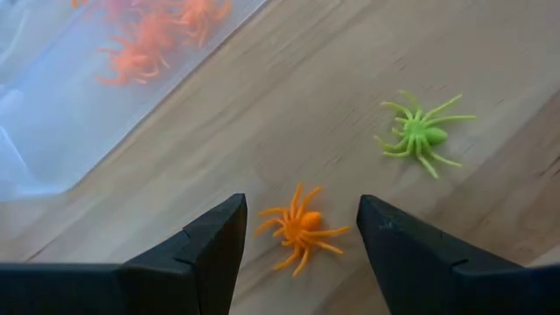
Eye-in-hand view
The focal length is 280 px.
(1) how far sideways is the lime-green spider @ (420, 134) from the tool tip
Measure in mm. Reply in plain English.
Solution: Something like 42 mm to the right.
(2) What's the planar correction from the current tool axis to the tiny orange plastic spider @ (299, 228) (mm)? Reply in plain English.
Solution: 3 mm to the left and 9 mm down, then it's aligned.
(3) From the wrist camera's point of view, how high or low is the lime-green spider @ (420, 134) relative to the gripper's aim (mm)? Reply in plain English.
Solution: Shift 28 mm up to line up.
(4) would 20 mm of forward travel leave the gripper short of the lime-green spider @ (420, 134)
Solution: No
